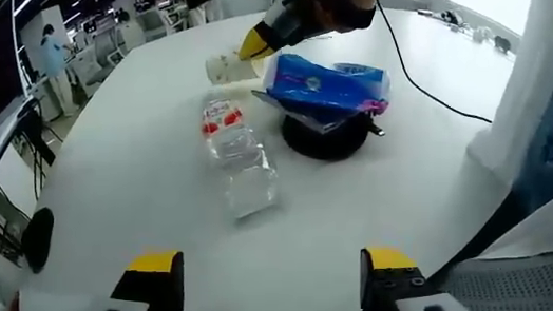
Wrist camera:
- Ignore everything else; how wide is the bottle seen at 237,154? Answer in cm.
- approx. 4.6 centimetres
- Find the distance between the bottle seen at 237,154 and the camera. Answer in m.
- approx. 0.196 metres
